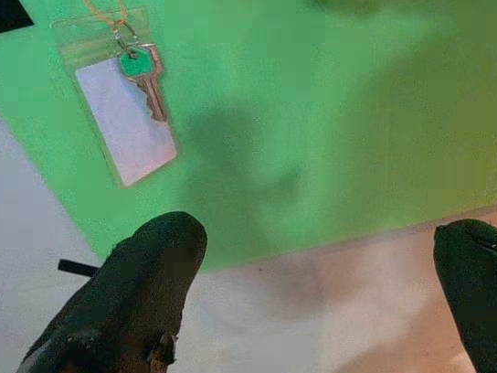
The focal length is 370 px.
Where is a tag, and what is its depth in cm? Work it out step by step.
Location: (140, 142)
Opposite edges: (104, 60), (153, 171)
Size in pixels = sqrt((153 - 104)^2 + (171 - 60)^2) = 121 px
True size ≈ 7.7 cm
Depth = focal length * true size / size in pixels = 370 * 7.7 / 121 = 23.5 cm
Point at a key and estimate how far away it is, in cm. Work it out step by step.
Location: (142, 69)
Opposite edges: (135, 46), (159, 121)
Size in pixels = sqrt((159 - 135)^2 + (121 - 46)^2) = 79 px
True size ≈ 4.9 cm
Depth = focal length * true size / size in pixels = 370 * 4.9 / 79 = 22.9 cm
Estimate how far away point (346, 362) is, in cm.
59.1
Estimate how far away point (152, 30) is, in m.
0.236
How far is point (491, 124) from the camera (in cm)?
33.8
